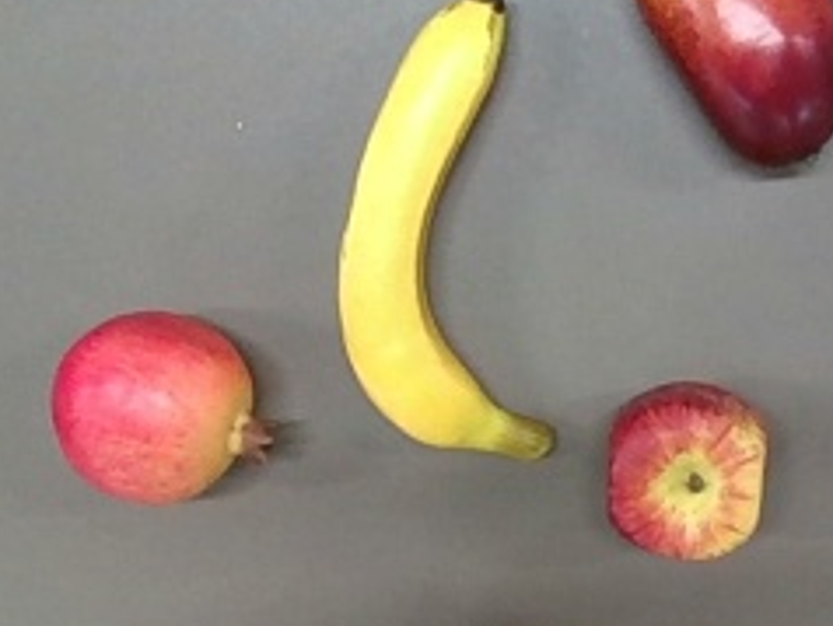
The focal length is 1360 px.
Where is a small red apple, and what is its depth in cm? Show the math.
Position in the image: (687, 452)
Edges: (687, 382), (687, 557)
Apparent size = 557 - 382 = 175 px
Real size ~ 6.7 cm
Depth = focal length * real size / apparent size = 1360 * 6.7 / 175 = 52.1 cm
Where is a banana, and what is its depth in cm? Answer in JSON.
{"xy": [407, 365], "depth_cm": 53.9}
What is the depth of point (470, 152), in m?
0.558
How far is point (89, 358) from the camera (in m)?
0.520
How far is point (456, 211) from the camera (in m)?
0.562
